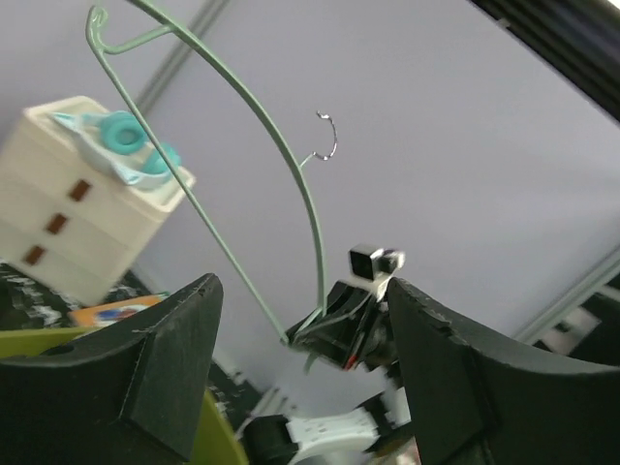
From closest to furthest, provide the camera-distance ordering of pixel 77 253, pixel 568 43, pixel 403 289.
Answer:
pixel 403 289
pixel 77 253
pixel 568 43

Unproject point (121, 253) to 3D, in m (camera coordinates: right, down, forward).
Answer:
(-0.346, 0.031, 0.684)

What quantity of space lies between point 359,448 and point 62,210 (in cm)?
67.8

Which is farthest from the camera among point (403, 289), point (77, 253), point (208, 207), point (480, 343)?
point (208, 207)

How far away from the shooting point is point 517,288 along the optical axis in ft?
2.630

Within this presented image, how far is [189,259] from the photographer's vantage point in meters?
0.976

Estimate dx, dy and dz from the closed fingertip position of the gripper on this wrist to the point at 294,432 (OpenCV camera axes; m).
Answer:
(-0.027, 0.301, 0.463)

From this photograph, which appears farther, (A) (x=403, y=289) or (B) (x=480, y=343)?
(A) (x=403, y=289)

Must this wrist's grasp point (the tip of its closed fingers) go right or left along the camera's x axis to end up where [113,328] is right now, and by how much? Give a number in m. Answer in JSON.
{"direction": "left", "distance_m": 0.045}

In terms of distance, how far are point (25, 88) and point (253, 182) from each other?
1.583 feet

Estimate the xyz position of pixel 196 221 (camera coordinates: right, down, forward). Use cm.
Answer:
(-29.5, -3.8, 96.5)

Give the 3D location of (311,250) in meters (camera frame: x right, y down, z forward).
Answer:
(0.000, 0.034, 0.900)

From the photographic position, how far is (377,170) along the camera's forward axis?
2.796 feet

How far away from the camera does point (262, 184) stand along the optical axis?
91.8cm

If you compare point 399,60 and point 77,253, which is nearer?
point 77,253

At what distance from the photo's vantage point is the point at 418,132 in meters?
0.825

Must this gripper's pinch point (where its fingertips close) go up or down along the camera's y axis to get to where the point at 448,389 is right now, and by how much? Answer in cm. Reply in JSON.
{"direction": "down", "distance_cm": 1.7}

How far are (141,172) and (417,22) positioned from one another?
0.650m

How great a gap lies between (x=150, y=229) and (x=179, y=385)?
0.631 metres

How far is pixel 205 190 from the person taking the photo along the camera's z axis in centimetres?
95.3

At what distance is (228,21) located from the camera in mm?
910

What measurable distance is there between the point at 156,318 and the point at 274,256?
82.9cm

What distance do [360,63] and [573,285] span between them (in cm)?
65.8

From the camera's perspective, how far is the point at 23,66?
690mm

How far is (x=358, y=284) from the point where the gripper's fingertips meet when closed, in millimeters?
358

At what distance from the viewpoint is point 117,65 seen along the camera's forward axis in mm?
842

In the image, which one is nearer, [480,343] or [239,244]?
[480,343]
